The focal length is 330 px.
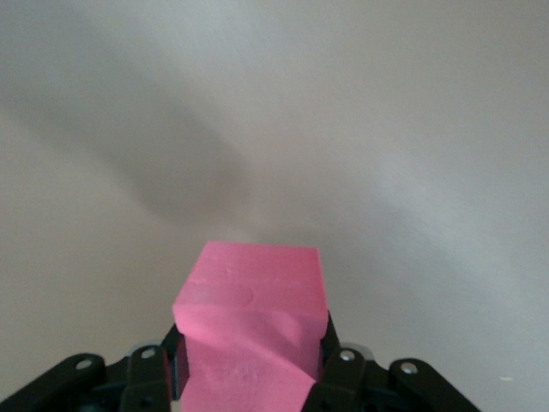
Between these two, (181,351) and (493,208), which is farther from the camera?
(493,208)

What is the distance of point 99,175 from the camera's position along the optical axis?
0.27 metres

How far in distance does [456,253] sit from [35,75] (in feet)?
1.22

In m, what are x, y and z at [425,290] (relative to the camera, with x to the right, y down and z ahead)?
(0.138, 0.075, 0.307)

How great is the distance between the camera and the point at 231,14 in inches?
9.20

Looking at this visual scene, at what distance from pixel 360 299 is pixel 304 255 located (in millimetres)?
170

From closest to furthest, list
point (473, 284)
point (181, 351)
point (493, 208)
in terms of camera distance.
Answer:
point (181, 351), point (493, 208), point (473, 284)

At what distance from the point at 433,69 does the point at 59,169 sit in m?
0.30

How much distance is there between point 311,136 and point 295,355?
0.18 metres

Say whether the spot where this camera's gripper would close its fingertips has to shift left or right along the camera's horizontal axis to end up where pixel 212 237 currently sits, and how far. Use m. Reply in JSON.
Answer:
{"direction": "left", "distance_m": 0.046}

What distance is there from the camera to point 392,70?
246mm

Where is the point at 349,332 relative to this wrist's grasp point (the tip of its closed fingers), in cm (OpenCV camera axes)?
(8.1, 5.7, 15.7)

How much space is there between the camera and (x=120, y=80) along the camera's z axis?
0.25 m

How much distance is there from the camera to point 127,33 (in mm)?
237

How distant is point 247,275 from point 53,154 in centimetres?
21.6

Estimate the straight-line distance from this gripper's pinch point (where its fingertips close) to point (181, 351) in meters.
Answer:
0.04

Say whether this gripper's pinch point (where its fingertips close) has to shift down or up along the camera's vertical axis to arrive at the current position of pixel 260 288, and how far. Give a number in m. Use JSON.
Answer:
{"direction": "up", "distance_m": 0.030}

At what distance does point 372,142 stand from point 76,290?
29.2 cm

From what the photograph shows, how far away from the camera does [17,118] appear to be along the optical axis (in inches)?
10.02

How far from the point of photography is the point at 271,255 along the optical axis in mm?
164

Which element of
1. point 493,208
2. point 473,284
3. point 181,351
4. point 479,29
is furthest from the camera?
point 473,284

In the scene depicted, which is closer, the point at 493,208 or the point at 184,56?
the point at 184,56

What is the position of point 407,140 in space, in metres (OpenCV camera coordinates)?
(0.104, -0.055, 0.263)

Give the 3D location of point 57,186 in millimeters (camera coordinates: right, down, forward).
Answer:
(-181, -19, 272)

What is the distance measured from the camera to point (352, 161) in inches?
10.55

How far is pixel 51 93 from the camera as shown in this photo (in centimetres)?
24.9

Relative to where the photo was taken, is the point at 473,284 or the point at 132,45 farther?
the point at 473,284
